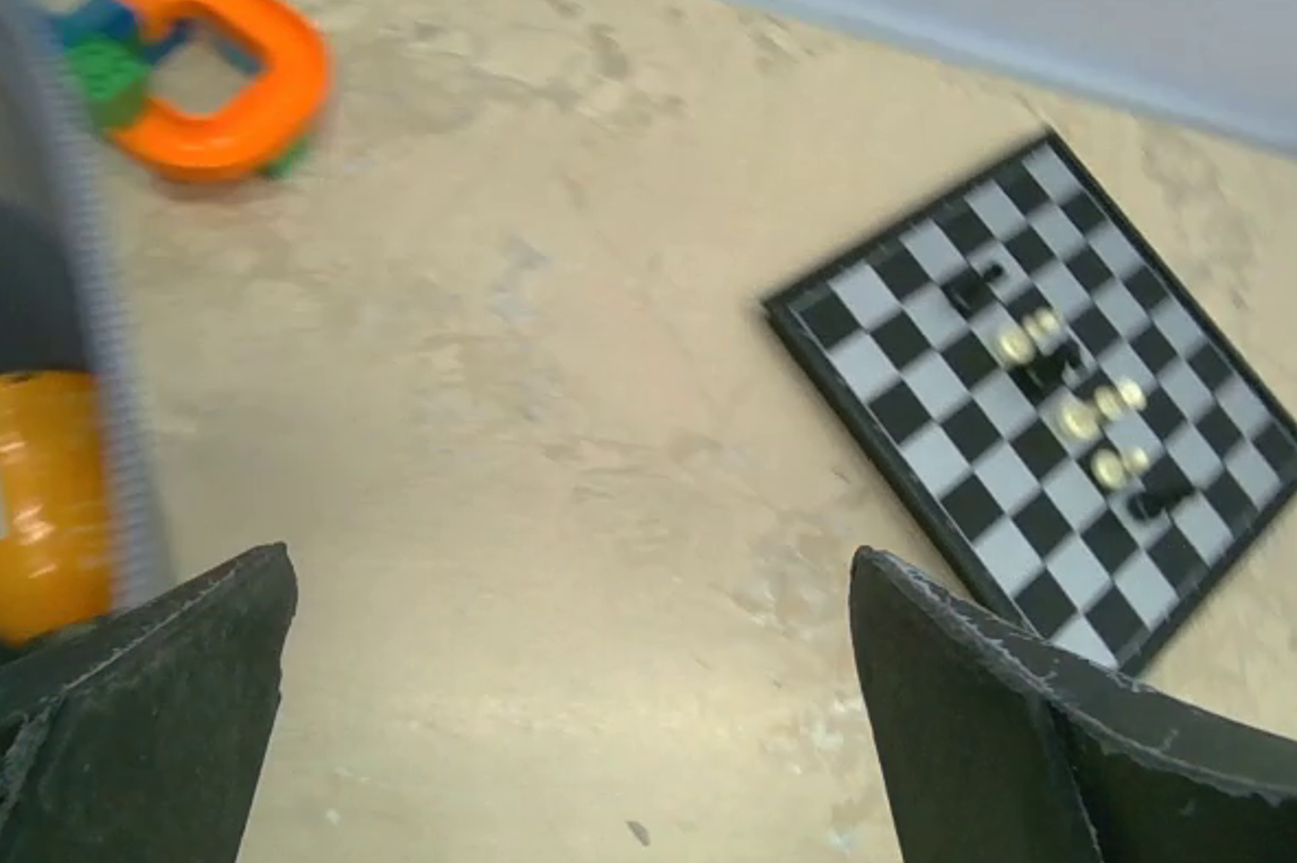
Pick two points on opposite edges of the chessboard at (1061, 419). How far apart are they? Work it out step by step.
True span ≈ 31.1 cm
Endpoints: (898, 218), (1205, 595)
Span in pixels = √((1205 - 898)² + (595 - 218)²) = 486 px
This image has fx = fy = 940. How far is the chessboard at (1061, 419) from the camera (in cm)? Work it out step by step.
Distance = focal length · true span / span in pixels = 940 · 31.1 / 486 = 60.2 cm
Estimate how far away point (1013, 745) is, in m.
0.089
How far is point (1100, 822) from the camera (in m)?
0.073
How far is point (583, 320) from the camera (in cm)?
55.6
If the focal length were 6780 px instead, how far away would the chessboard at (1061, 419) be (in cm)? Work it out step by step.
Distance = focal length · true span / span in pixels = 6780 · 31.1 / 486 = 433.9 cm
